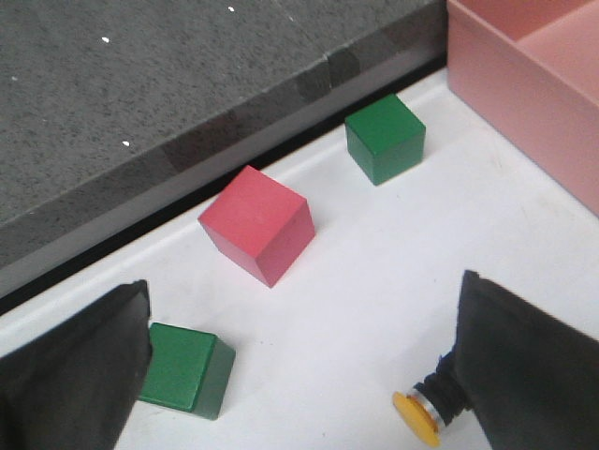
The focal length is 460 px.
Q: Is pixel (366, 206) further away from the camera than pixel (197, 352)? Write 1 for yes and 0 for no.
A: 1
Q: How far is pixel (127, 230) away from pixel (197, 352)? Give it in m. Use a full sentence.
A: Measured point to point, pixel (127, 230) and pixel (197, 352) are 0.159 m apart.
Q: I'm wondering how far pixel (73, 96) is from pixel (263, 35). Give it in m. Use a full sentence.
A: The distance from pixel (263, 35) to pixel (73, 96) is 0.164 m.
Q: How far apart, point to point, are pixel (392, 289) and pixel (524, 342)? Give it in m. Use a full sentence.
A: Pixel (392, 289) and pixel (524, 342) are 0.273 m apart.
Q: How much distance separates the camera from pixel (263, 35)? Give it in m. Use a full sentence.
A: Measured from the camera, pixel (263, 35) is 0.381 m away.
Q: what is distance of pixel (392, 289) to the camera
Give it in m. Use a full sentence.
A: From the viewpoint of this photo, pixel (392, 289) is 0.350 m away.
